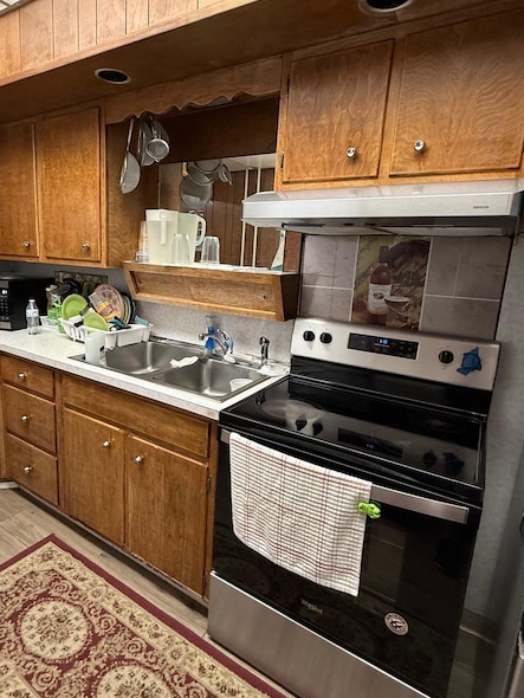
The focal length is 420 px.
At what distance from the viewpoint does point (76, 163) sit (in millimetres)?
2002

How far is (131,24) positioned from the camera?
132 centimetres

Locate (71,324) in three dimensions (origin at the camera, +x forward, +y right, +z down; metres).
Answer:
(2.15, -1.04, -0.13)

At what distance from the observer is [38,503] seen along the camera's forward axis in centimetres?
219

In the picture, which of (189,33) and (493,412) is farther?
(493,412)

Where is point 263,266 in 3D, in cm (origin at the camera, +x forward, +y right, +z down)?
(188, -1, -37)

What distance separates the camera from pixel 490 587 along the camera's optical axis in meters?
1.70

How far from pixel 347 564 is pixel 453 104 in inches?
51.6

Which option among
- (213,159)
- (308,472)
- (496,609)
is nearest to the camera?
(308,472)

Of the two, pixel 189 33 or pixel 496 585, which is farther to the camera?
pixel 496 585

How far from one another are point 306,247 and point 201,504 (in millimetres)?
1100

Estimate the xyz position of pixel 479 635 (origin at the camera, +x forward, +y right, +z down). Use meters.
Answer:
(1.74, 0.83, 1.11)

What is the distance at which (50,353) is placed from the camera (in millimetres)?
1904

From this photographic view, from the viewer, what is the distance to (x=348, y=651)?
4.21ft

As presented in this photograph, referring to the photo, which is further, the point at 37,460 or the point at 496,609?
the point at 37,460

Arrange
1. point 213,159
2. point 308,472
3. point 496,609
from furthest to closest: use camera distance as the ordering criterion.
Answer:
point 213,159 > point 496,609 > point 308,472

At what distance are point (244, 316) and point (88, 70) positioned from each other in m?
1.19

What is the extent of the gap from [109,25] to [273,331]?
51.7 inches

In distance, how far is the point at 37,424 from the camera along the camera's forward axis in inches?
78.9

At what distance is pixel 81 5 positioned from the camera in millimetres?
1425

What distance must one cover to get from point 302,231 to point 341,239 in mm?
180

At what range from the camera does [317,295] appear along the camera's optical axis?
5.84ft

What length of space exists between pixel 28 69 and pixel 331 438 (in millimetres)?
1854
